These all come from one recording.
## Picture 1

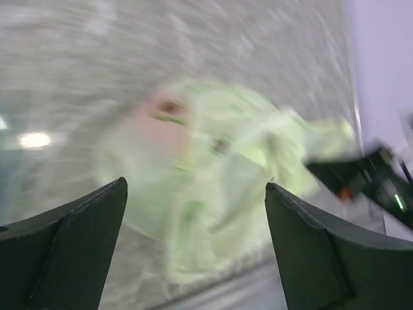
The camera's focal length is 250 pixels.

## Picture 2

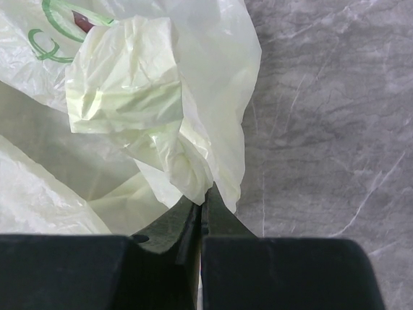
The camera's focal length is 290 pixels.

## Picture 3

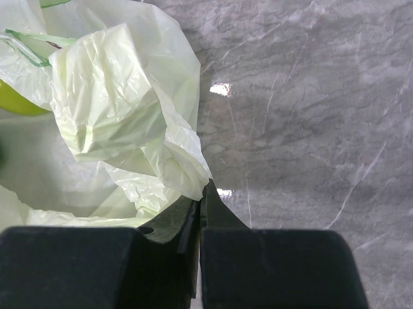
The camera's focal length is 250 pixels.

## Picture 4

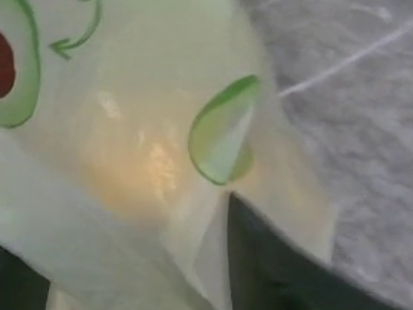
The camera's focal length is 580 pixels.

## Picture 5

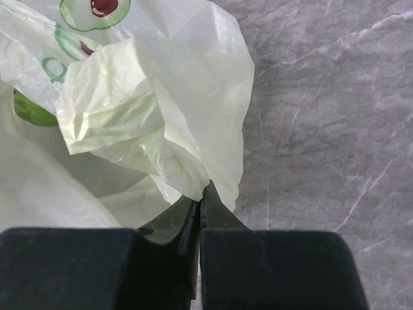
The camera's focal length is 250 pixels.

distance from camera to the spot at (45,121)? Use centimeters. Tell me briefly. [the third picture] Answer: Roughly 27.9 cm from the viewpoint.
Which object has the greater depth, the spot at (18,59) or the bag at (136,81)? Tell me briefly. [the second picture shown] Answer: The spot at (18,59), I'd say.
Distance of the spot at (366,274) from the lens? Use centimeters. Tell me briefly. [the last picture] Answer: About 23.2 cm.
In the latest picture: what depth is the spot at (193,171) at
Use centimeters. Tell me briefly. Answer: It's roughly 12.9 cm from the lens.
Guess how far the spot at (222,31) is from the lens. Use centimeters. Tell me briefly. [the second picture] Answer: 20.5 cm or so.
